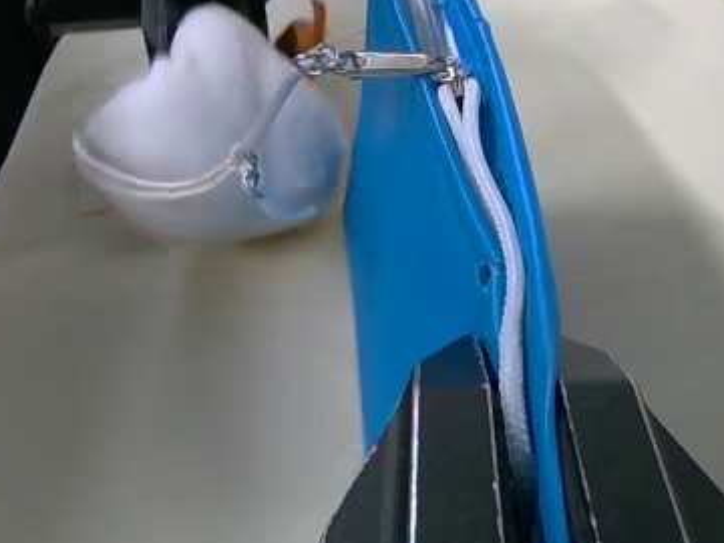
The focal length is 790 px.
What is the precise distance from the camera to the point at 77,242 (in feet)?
0.834

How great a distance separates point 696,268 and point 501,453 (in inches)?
5.33

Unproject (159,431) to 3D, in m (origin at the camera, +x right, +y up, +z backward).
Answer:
(-0.046, -0.037, -0.184)

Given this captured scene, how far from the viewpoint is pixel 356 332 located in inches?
7.56

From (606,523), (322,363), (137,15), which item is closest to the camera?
(606,523)

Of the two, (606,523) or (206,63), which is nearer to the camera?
(606,523)

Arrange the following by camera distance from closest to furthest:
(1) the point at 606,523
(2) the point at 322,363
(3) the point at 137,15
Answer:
(1) the point at 606,523, (2) the point at 322,363, (3) the point at 137,15

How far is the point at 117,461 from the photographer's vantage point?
0.591 ft

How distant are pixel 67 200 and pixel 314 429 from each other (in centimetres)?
14.7

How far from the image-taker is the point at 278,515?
0.159m

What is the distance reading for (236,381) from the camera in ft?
0.622

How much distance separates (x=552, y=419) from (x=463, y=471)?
0.036ft

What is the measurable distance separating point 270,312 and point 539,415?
0.140m

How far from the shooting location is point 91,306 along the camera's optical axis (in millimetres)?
227

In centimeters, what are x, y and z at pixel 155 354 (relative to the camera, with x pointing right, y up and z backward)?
(-5.1, -2.1, -20.4)

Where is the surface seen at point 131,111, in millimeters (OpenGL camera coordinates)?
(-57, 39, -204)

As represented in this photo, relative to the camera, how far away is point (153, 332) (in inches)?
8.28

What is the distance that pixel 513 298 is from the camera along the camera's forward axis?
3.28 inches

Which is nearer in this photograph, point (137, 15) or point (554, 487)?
point (554, 487)

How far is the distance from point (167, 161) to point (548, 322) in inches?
5.60

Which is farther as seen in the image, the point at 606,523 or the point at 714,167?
the point at 714,167

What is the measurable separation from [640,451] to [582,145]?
17.8 cm

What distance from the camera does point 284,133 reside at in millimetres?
202
